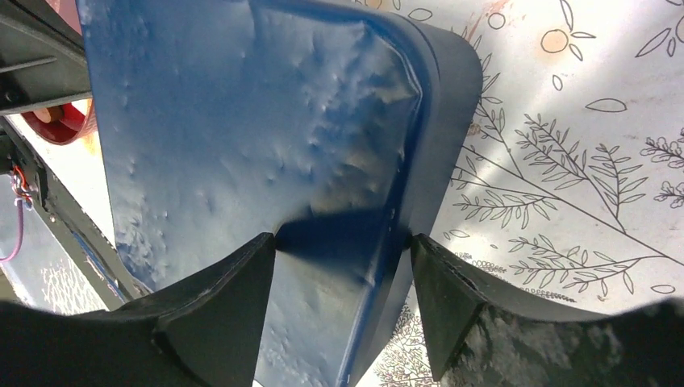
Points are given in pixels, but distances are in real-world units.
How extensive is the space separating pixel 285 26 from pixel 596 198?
127 mm

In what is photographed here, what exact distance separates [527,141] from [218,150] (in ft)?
0.409

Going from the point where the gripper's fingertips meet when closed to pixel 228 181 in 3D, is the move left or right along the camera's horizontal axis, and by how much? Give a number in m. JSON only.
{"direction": "left", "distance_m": 0.048}

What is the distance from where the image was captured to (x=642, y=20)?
0.362ft

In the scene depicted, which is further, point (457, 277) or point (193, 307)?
point (457, 277)

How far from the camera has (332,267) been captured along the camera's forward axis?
0.128 metres

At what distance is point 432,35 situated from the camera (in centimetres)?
10.6

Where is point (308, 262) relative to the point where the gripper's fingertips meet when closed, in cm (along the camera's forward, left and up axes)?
(-1.5, 1.3, -0.7)

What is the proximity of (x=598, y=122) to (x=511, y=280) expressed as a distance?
0.074 meters

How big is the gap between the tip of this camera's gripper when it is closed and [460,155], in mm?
64

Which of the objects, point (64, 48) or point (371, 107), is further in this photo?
point (64, 48)

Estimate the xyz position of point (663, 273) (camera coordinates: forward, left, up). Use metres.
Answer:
(0.125, -0.115, -0.027)

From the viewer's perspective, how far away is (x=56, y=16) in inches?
7.89

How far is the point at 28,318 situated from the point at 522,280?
0.535ft

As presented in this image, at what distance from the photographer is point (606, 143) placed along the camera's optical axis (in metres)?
0.124

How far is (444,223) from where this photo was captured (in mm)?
168

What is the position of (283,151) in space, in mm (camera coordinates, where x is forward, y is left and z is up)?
(124, 22, 16)

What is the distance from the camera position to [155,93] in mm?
156

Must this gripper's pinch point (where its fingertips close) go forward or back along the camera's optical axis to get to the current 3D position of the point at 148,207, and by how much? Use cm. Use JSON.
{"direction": "forward", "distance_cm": 4.2}

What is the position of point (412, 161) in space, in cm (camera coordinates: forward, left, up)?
(10.1, -1.9, 1.0)

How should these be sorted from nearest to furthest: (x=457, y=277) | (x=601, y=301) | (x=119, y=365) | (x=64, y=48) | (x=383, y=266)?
(x=119, y=365) < (x=457, y=277) < (x=383, y=266) < (x=601, y=301) < (x=64, y=48)

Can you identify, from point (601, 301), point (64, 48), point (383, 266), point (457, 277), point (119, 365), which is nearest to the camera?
point (119, 365)

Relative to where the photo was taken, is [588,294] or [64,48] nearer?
[588,294]

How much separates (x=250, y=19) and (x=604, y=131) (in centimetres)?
12.9

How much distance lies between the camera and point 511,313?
0.211 ft

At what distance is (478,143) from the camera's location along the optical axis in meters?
0.149
